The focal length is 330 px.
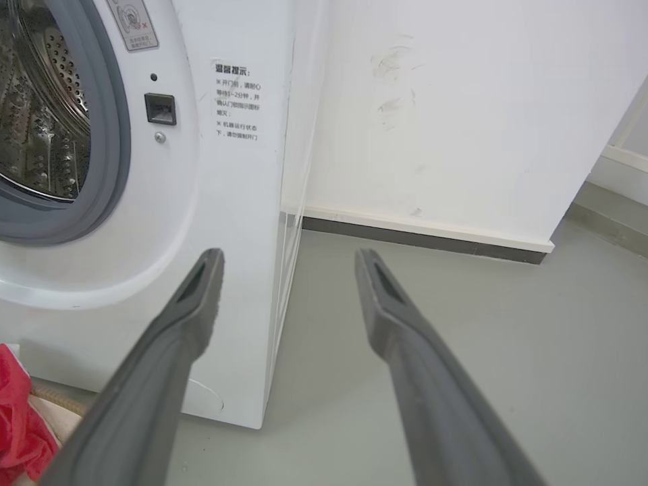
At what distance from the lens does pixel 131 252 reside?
1.073 feet

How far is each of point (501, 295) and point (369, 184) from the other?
0.427 m

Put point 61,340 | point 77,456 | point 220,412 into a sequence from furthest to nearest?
1. point 220,412
2. point 61,340
3. point 77,456

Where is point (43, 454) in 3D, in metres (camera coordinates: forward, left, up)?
(0.360, 0.343, -0.262)

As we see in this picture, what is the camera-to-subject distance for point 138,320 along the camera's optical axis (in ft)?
1.187

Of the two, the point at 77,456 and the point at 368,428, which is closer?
the point at 77,456

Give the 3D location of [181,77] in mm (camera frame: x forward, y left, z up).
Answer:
(225, 102, 118)

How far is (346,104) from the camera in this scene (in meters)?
0.793

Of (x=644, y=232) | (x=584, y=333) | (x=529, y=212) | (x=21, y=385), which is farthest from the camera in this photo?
(x=644, y=232)

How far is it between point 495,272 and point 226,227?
0.871m

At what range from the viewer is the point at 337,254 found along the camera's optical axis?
91.9cm

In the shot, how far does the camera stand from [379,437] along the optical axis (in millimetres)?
545

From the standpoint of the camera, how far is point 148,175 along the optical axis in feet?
0.899

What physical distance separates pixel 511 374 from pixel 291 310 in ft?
1.474

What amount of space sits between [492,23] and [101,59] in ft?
2.463

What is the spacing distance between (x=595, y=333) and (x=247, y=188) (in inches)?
35.73

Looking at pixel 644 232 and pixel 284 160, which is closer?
pixel 284 160

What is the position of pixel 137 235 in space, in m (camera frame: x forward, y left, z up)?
(0.315, 0.187, 0.008)

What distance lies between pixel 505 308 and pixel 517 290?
0.288 feet

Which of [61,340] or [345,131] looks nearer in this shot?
[61,340]

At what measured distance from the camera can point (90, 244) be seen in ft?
1.072

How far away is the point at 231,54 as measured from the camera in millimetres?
200

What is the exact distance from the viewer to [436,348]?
77mm
